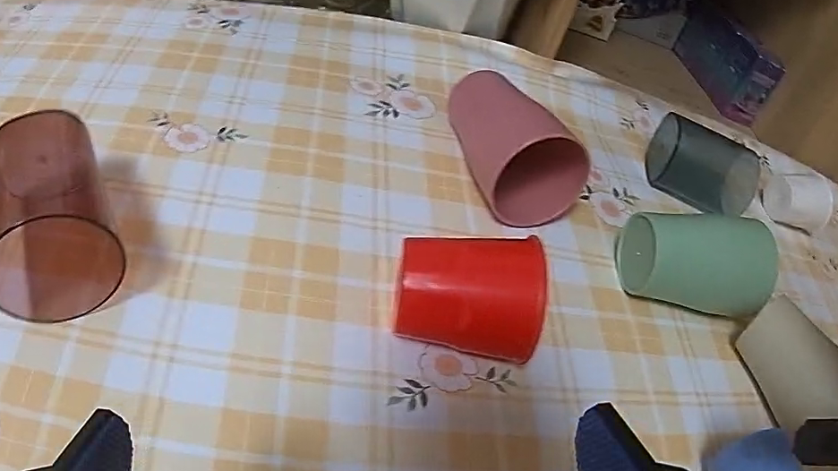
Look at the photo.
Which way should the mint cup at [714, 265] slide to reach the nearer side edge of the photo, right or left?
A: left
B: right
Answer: B
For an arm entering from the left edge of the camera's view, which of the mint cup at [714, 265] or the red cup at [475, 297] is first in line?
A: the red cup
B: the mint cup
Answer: A
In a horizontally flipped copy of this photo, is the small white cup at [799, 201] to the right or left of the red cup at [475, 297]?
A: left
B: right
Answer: A
